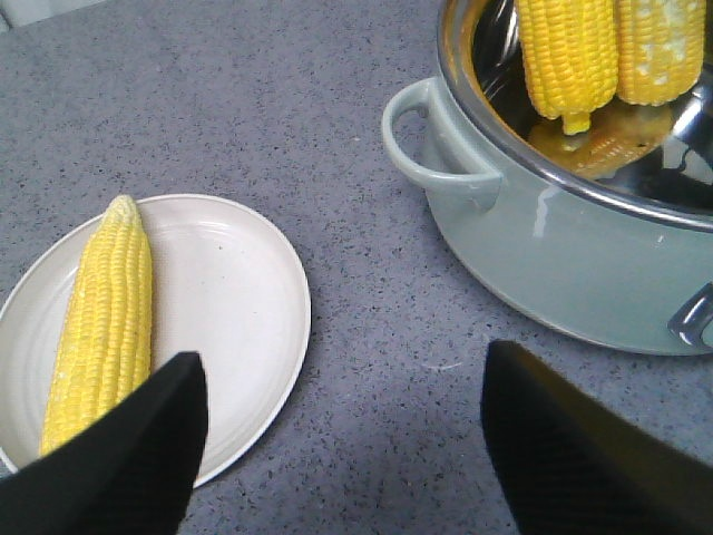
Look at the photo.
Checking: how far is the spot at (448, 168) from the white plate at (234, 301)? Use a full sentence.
The distance separating the spot at (448, 168) and the white plate at (234, 301) is roughly 15.1 cm.

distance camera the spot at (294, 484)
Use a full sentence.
From the viewpoint of this photo, the spot at (294, 484) is 28.1 cm away.

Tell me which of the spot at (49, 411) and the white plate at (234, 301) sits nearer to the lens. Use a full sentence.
From the camera's viewpoint, the closer of the spot at (49, 411) and the white plate at (234, 301) is the spot at (49, 411).

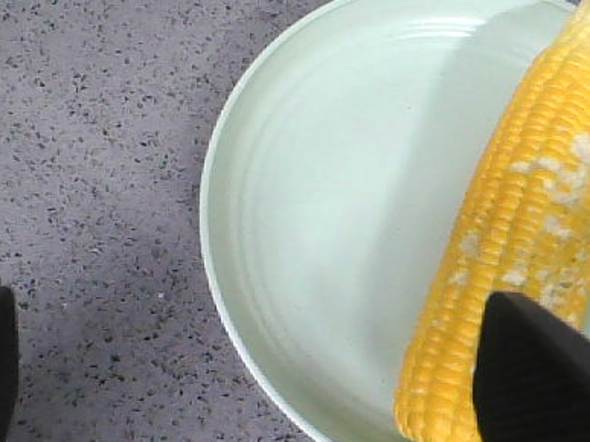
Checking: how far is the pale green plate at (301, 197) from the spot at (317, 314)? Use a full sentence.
The distance separating the pale green plate at (301, 197) and the spot at (317, 314) is roughly 4.5 cm.

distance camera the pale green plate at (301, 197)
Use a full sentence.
From the viewpoint of this photo, the pale green plate at (301, 197) is 29.2 cm away.

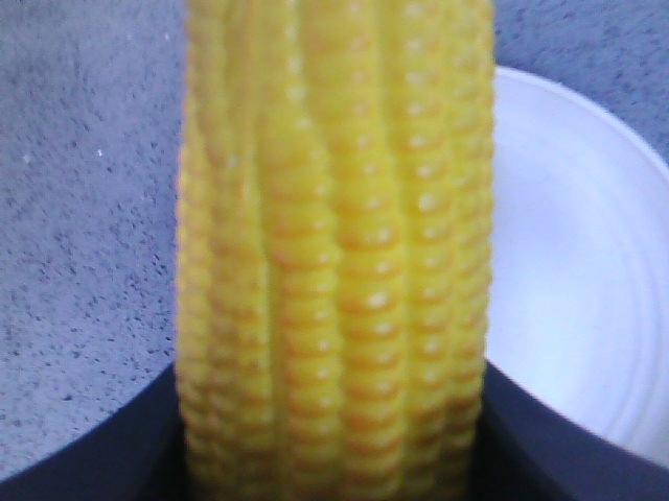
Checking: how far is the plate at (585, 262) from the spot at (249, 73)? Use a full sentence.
The distance separating the plate at (585, 262) and the spot at (249, 73) is roughly 17.7 cm.

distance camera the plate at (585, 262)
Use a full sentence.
From the viewpoint of this photo, the plate at (585, 262) is 20.1 cm away.

